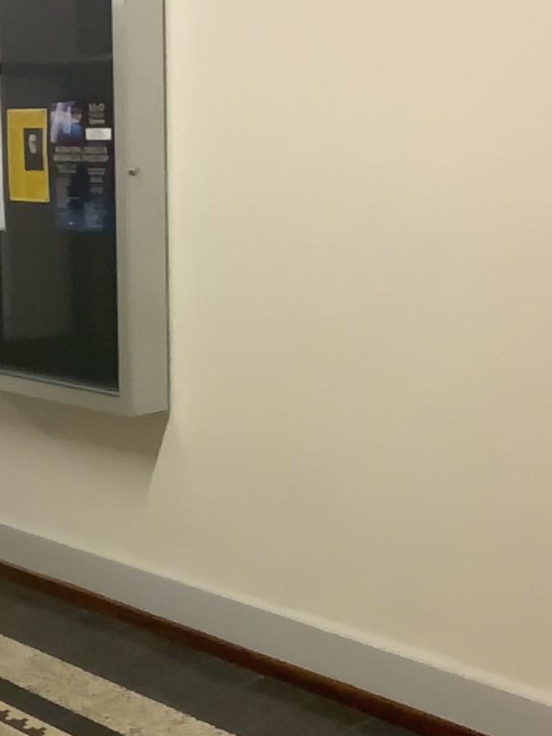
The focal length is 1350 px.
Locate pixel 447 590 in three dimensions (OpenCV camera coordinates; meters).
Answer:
(0.44, 0.57, 3.52)

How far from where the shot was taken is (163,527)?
167 inches

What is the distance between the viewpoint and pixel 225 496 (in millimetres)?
4036

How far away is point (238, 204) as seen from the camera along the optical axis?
151 inches

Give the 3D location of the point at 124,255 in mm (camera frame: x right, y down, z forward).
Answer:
(-452, -336, 4004)

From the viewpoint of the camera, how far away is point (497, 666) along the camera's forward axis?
345 centimetres

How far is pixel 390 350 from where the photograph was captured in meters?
3.54

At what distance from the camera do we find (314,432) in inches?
148

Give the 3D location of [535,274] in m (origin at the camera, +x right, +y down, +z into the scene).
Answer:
(0.61, -0.22, 3.22)

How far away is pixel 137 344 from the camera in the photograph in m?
4.03

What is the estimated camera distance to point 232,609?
4.06m

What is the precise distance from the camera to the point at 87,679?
3.89 m
